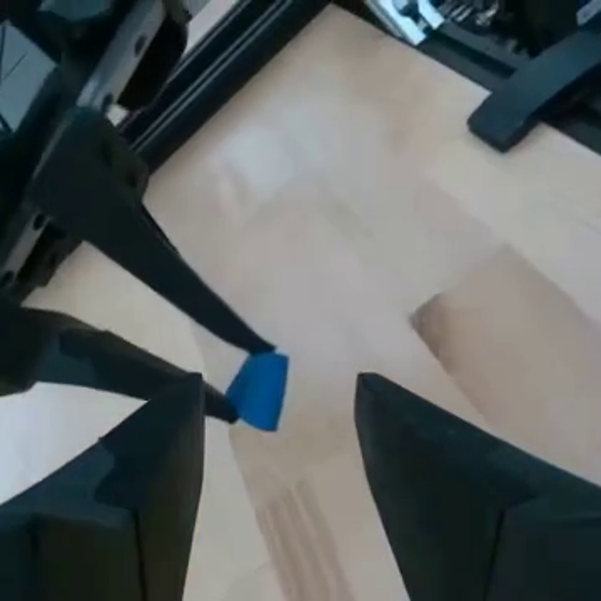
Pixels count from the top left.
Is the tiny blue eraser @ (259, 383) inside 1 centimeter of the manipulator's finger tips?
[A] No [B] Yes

[A] No

